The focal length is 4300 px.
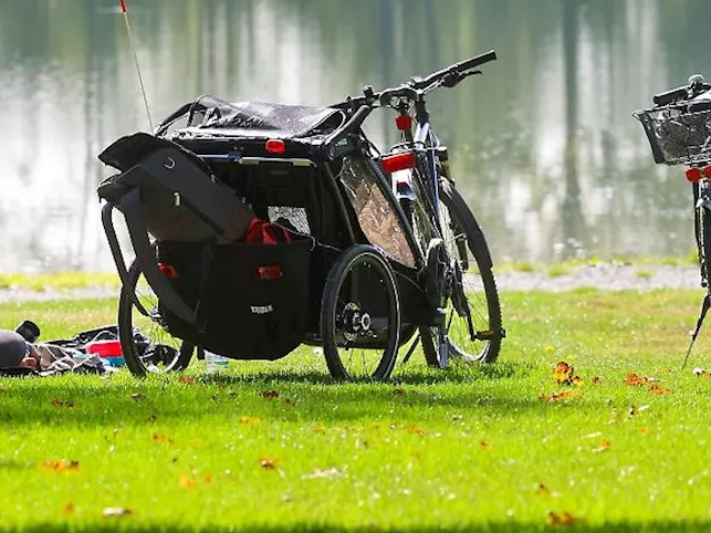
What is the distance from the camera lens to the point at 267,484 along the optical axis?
12.3m

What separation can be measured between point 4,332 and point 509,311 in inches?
474

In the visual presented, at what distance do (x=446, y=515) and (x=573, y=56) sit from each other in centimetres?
6071

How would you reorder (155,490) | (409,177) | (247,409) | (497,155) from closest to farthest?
(155,490)
(247,409)
(409,177)
(497,155)

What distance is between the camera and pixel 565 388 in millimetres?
17667

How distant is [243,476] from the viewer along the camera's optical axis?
12611 mm

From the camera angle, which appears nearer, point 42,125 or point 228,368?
point 228,368

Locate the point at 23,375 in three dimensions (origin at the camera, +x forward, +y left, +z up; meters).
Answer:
(19.06, 1.47, -0.48)

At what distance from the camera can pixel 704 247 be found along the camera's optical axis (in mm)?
20037

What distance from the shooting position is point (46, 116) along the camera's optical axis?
59285mm

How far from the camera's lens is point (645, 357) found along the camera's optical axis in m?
24.4

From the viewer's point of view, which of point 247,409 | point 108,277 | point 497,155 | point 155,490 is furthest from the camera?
point 497,155

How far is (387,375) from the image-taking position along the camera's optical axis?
18761 mm

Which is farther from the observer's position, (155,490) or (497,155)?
(497,155)

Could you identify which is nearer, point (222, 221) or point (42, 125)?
point (222, 221)

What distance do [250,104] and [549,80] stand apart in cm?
4714

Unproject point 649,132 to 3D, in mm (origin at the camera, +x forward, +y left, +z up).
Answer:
(19887, -1358, 620)

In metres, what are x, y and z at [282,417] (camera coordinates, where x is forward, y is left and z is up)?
(15.20, 0.26, -0.53)

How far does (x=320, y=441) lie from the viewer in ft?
45.7

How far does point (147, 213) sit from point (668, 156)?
3.72 metres

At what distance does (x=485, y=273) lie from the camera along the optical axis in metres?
20.4

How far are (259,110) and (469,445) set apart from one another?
476cm

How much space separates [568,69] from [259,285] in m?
51.0
